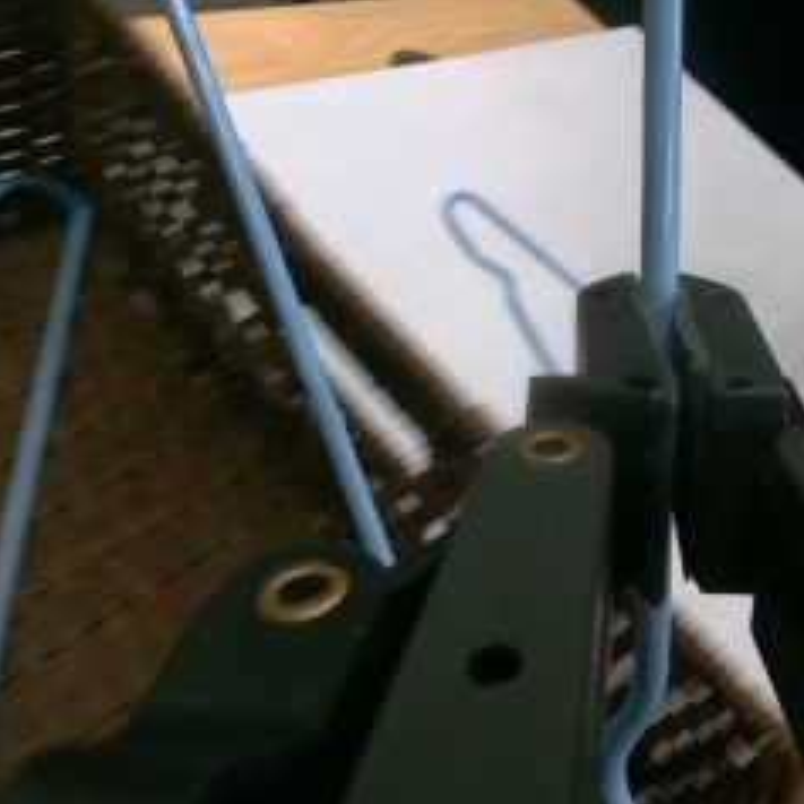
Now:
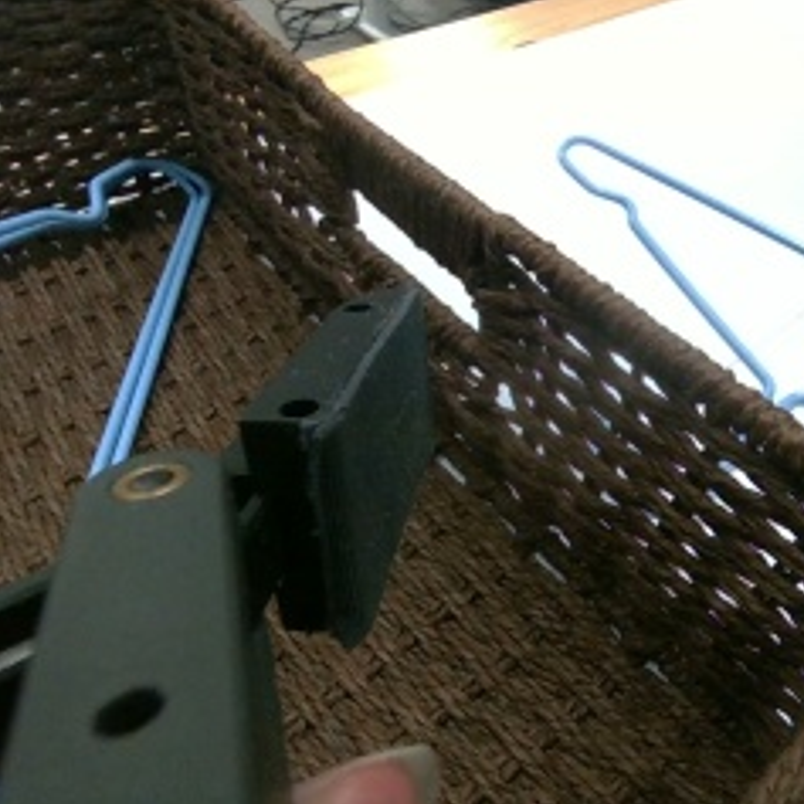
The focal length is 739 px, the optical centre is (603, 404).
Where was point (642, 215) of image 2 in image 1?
[525, 293]
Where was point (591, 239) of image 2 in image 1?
[469, 311]
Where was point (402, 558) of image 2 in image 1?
hidden
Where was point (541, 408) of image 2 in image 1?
hidden
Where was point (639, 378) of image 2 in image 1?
hidden
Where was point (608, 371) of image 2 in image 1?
hidden
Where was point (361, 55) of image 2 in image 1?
[229, 29]
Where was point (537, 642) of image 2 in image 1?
hidden
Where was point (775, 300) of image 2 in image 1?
hidden
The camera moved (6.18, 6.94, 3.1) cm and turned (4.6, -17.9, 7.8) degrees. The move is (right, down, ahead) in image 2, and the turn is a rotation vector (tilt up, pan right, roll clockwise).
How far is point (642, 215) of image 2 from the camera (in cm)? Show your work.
In image 1: (525, 293)
Lens distortion: small
With the camera's turn undone = (525, 293) rotated by (-4.6, 17.9, -7.8) degrees = (747, 348)
Shift in y = 348 - 215 = 133 px
Pixels from centre = 348 - 404 = -56 px
Depth = (focal length * move down - pixels from centre * move ahead) / shift = (739 * 6.94 - (-56) * 3.1) / 133 = (5128.66 - (-173.6)) / 133 = 5302.26 / 133 = 39.9 cm
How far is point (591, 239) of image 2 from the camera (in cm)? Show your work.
In image 1: (469, 311)
Lens distortion: small
With the camera's turn undone = (469, 311) rotated by (-4.6, 17.9, -7.8) degrees = (694, 375)
Shift in y = 375 - 239 = 136 px
Pixels from centre = 375 - 404 = -29 px
Depth = (focal length * move down - pixels from centre * move ahead) / shift = (739 * 6.94 - (-29) * 3.1) / 136 = (5128.66 - (-89.9)) / 136 = 5218.56 / 136 = 38.4 cm
